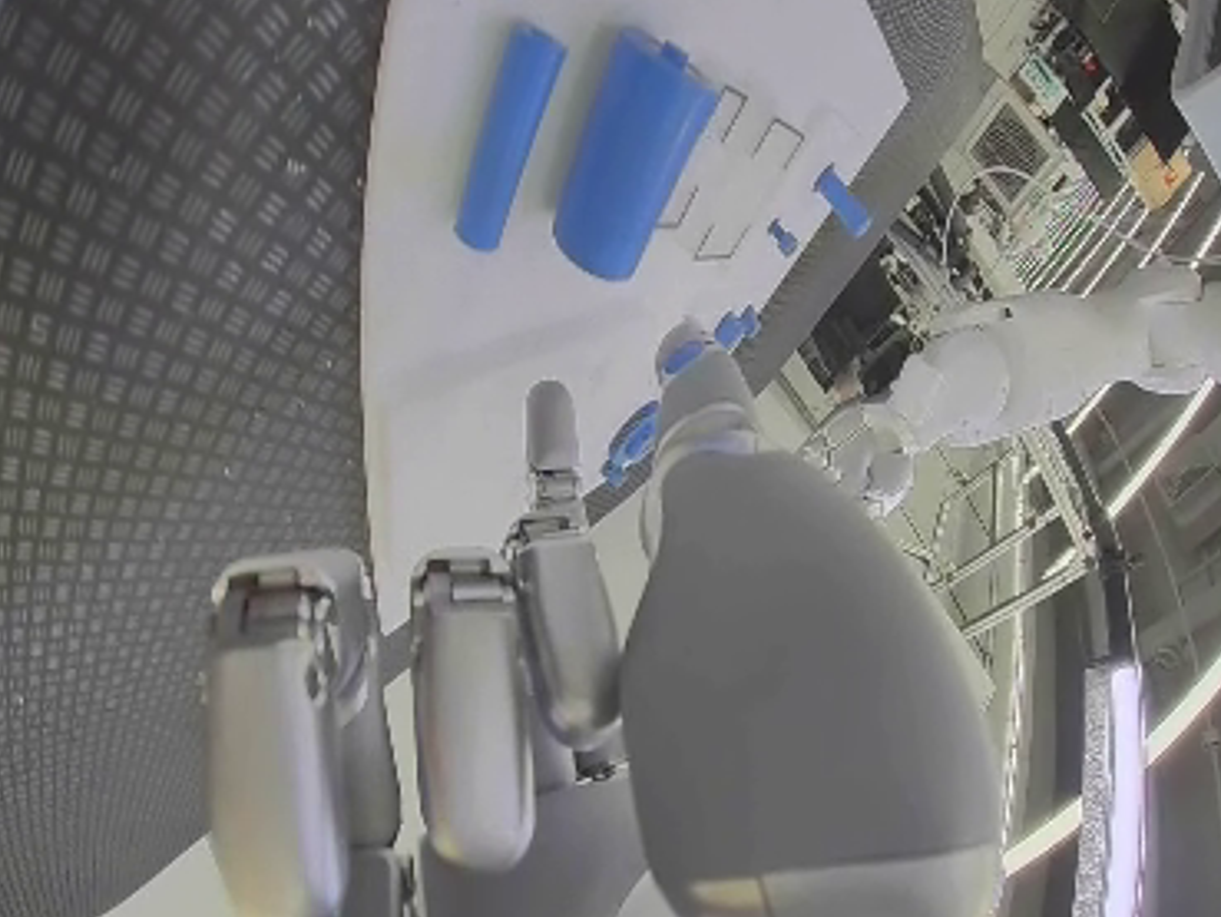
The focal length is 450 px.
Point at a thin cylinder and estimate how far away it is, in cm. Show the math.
Location: (514, 134)
Opposite edges: (469, 248), (541, 31)
Size in pixels = sqrt((541 - 469)^2 + (248 - 31)^2) = 229 px
Real size ≈ 5.1 cm
Distance = focal length * real size / size in pixels = 450 * 5.1 / 229 = 10.0 cm
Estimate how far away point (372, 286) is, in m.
0.112
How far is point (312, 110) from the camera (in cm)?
6.8
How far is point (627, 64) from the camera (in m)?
0.103
